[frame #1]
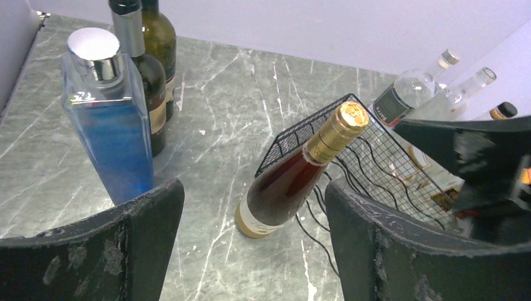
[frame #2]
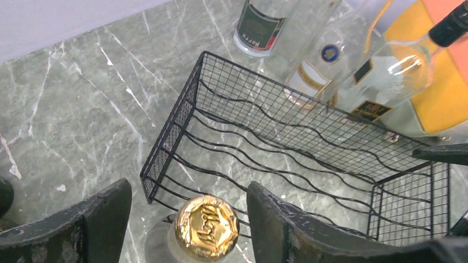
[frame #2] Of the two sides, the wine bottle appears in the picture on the right.
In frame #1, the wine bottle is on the left.
